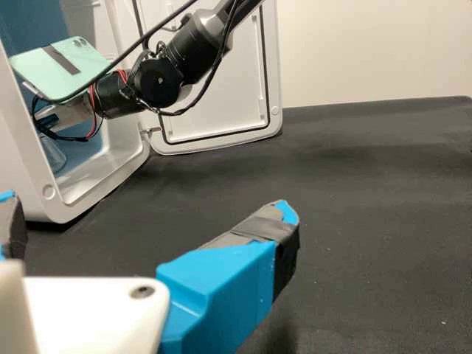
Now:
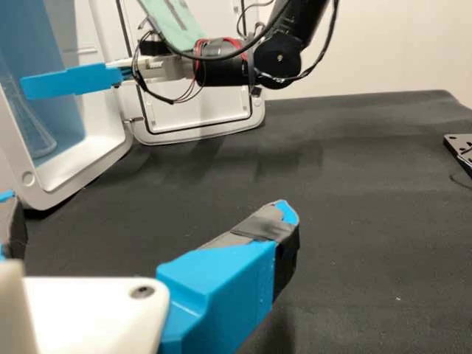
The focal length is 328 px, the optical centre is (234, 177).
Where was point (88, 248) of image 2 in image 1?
[109, 262]
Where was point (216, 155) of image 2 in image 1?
[234, 165]
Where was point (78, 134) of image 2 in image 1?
[96, 145]
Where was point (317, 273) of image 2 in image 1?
[348, 292]
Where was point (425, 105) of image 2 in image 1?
[447, 112]
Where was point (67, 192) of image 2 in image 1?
[86, 204]
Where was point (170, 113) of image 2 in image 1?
[187, 123]
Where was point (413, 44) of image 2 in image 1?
[433, 50]
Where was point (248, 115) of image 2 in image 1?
[265, 124]
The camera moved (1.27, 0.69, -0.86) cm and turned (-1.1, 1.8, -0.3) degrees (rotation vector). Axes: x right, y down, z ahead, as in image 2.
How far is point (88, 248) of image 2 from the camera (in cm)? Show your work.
In image 1: (109, 262)
Lens distortion: small
Corrected for the turn = (109, 262) rotated by (1.1, -1.8, 0.3) degrees = (97, 256)
Parallax in x = 97 − 88 = 9 px, too small to triangulate
Depth ≈ 36.5 cm
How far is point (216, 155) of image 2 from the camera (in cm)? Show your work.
In image 1: (234, 165)
Lens distortion: small
Corrected for the turn = (234, 165) rotated by (1.1, -1.8, 0.3) degrees = (224, 159)
Parallax in x = 224 − 216 = 8 px, too small to triangulate
Depth ≈ 56.2 cm
